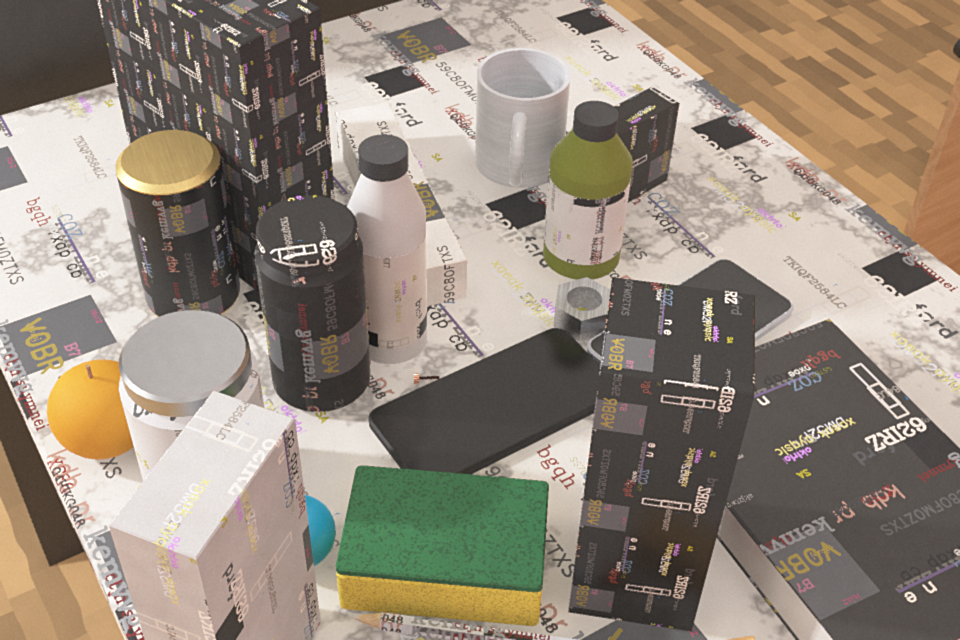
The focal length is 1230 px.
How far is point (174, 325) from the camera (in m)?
0.680
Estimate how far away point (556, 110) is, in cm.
92.8
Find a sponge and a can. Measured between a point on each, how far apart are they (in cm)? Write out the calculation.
Sponge: at (444, 545), depth ~ 67.5 cm
Can: at (179, 222), depth ~ 78.3 cm
Offset in the image plane ~ 25.3 cm
Depth offset = 78.3 - 67.5 = 10.8 cm
Total distance = sqrt(offset in the image plane**2 + depth offset**2) = sqrt(25.3**2 + 10.8**2) = 27.5 cm
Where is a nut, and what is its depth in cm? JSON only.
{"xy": [581, 298], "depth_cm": 86.5}
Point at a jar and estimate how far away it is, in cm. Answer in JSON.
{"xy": [313, 302], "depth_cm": 72.0}
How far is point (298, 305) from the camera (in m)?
0.722
